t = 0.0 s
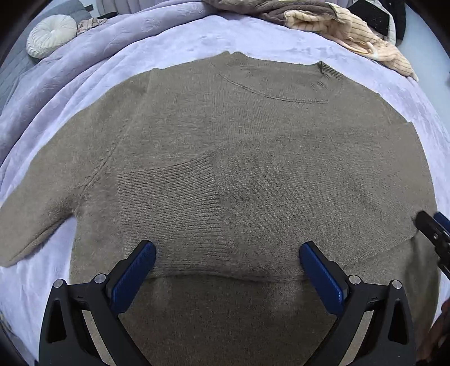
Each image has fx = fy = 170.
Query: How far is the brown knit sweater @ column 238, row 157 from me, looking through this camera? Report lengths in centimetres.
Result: That's 12.2 cm.
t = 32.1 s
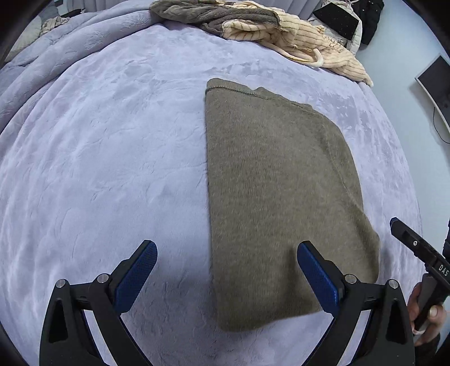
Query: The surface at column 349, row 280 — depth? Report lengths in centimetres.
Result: Somewhere near 6.3 cm.
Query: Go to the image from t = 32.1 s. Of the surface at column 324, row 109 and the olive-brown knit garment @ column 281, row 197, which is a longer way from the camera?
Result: The surface at column 324, row 109 is further.
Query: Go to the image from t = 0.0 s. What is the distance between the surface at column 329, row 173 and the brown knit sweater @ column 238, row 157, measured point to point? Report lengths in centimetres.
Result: Just about 7.1 cm.
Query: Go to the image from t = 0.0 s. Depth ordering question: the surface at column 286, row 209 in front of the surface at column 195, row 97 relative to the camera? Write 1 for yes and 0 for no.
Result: 1
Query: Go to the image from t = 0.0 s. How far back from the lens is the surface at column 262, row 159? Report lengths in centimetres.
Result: It's roughly 12.2 cm from the lens.
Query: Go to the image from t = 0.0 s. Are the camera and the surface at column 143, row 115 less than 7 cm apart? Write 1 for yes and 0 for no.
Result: 0
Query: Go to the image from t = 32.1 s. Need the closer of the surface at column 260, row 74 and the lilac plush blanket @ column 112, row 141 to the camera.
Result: The lilac plush blanket @ column 112, row 141 is in front.
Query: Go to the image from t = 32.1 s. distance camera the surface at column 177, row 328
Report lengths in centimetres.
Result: Roughly 12.2 cm.
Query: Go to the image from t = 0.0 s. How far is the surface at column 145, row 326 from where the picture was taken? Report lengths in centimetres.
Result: The depth is 8.8 cm.
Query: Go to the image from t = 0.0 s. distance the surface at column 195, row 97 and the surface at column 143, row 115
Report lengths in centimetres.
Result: About 5.1 cm, straight-line.
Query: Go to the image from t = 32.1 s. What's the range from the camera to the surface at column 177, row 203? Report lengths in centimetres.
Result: Estimated at 17.0 cm.
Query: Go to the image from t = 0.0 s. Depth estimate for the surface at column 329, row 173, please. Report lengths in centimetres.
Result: Around 11.7 cm.
